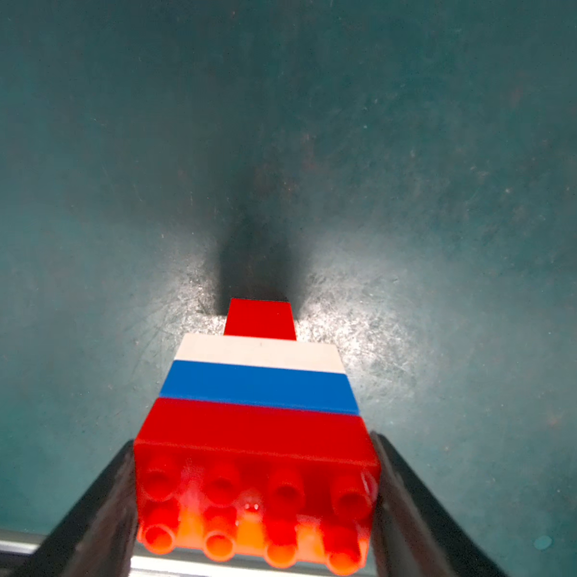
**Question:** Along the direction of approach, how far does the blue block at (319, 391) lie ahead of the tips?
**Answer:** 0.009 meters.

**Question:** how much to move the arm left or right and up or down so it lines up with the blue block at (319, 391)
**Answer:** Right: 0.020 meters, then up: 0.017 meters.

